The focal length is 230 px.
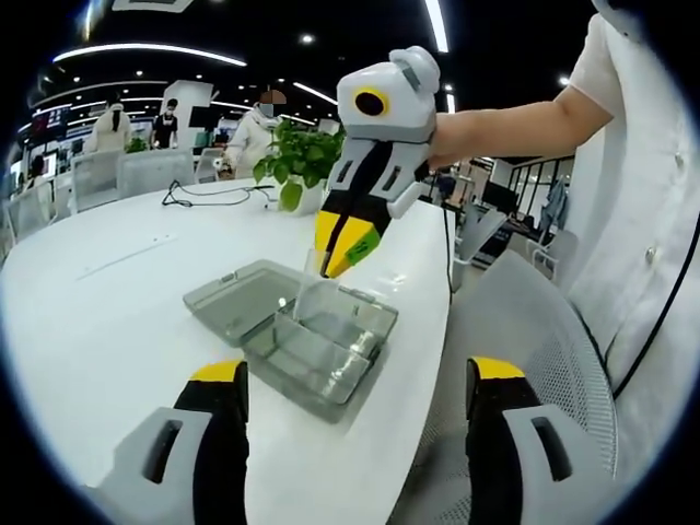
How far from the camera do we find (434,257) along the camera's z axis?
2.084 ft

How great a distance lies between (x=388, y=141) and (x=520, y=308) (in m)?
0.263

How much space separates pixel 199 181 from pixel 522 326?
9.780 ft

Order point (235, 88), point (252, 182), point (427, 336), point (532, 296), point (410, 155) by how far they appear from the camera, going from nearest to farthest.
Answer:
1. point (410, 155)
2. point (532, 296)
3. point (427, 336)
4. point (252, 182)
5. point (235, 88)

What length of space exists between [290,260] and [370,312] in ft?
0.710

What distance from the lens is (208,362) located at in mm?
195

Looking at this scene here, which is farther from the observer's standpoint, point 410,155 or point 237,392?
point 410,155

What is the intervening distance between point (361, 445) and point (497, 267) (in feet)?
1.147

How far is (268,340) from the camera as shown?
232 millimetres

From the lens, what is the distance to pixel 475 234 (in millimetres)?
1412

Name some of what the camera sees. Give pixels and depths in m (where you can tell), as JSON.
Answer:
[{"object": "divider", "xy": [318, 290]}, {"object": "box", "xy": [286, 334], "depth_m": 0.235}]

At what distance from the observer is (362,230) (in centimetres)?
16.0

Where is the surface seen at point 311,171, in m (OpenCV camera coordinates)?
(-0.133, -0.273, 0.654)

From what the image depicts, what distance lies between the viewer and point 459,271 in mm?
1197

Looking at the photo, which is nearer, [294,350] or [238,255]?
[294,350]

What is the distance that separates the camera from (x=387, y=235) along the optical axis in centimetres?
72.5

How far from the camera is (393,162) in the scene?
0.173 m

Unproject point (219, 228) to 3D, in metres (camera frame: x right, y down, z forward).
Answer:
(-0.344, -0.084, 0.508)
